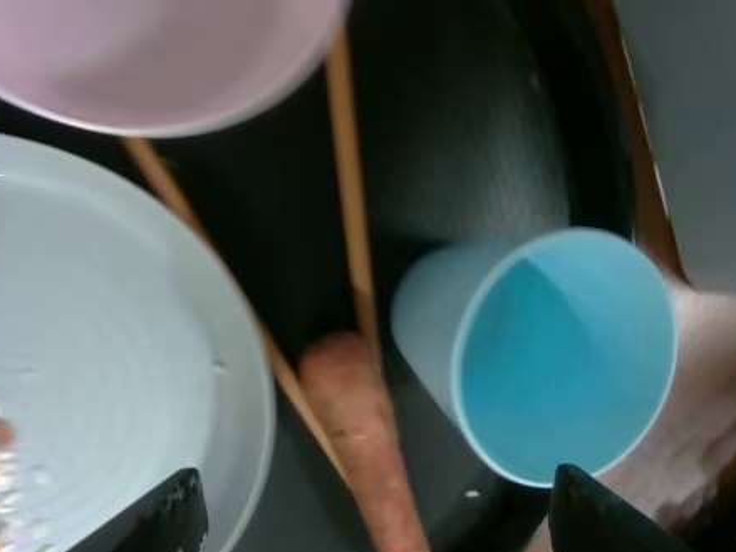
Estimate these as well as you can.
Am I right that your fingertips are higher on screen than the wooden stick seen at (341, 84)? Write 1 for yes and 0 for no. 0
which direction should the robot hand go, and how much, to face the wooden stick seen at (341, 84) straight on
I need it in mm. left by 15 millimeters; up by 56 millimeters
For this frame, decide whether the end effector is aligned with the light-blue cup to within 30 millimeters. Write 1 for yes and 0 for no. 0
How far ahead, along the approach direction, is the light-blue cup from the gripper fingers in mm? about 120 millimeters
